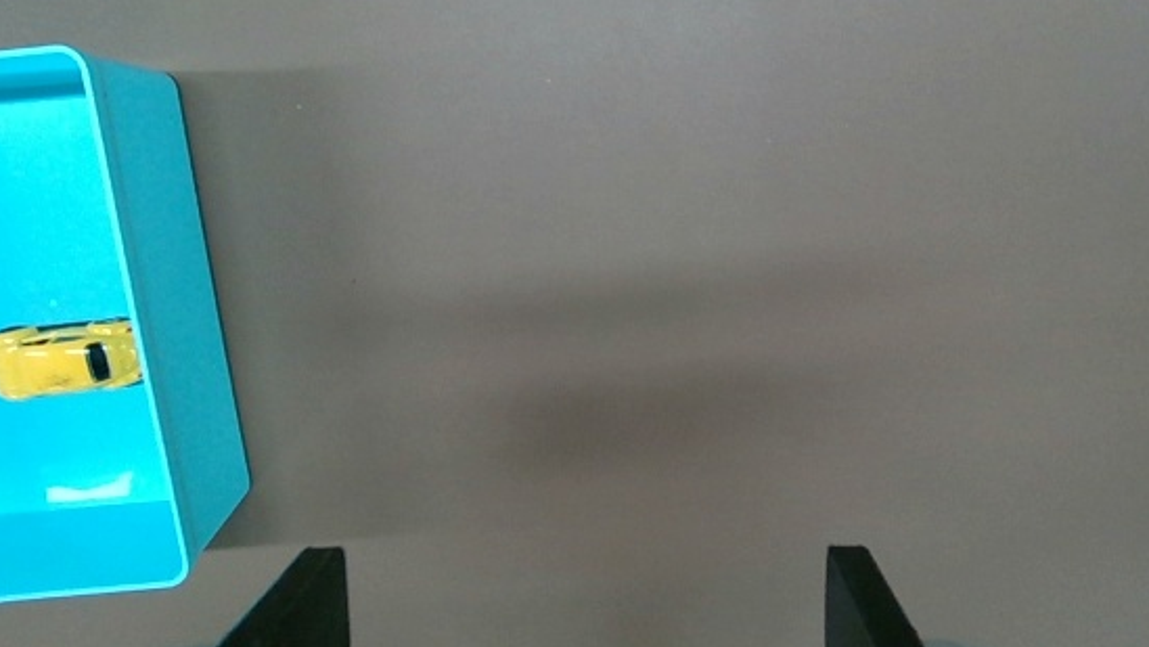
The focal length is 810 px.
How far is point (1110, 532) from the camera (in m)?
0.594
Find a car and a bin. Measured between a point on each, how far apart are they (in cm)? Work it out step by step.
Car: pixel (59, 359), depth ≈ 52.5 cm
Bin: pixel (197, 373), depth ≈ 52.1 cm
Gap across the image ≈ 9.4 cm
Depth gap = 52.5 - 52.1 = 0.4 cm
Distance = √(gap across the image² + depth gap²) = √(9.4² + 0.4²) = 9.4 cm
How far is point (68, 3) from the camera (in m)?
0.523
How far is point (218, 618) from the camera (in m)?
0.608
